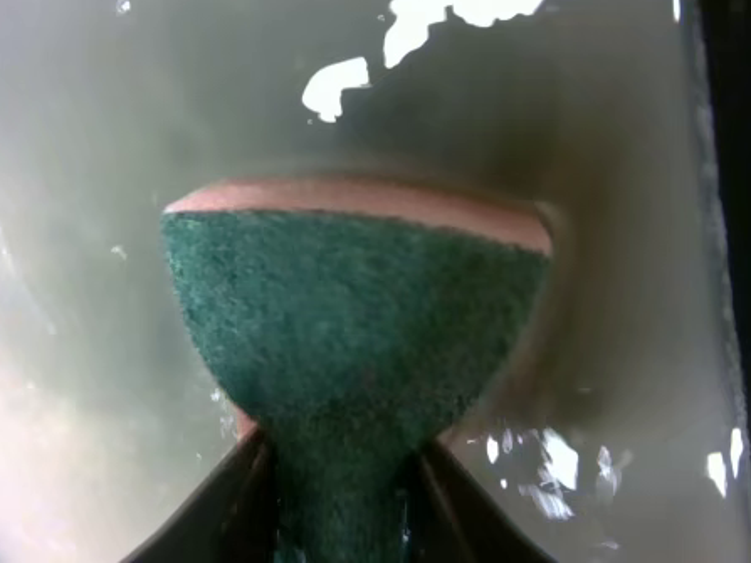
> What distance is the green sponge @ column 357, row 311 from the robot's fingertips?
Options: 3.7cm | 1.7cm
3.7cm
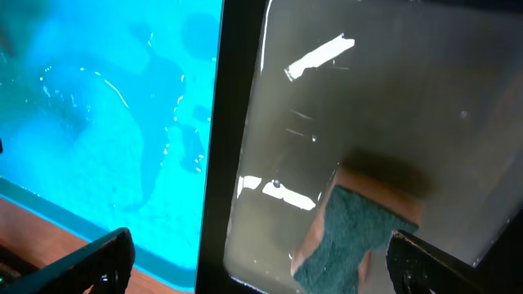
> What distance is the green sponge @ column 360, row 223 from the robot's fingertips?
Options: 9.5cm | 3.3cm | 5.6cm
9.5cm
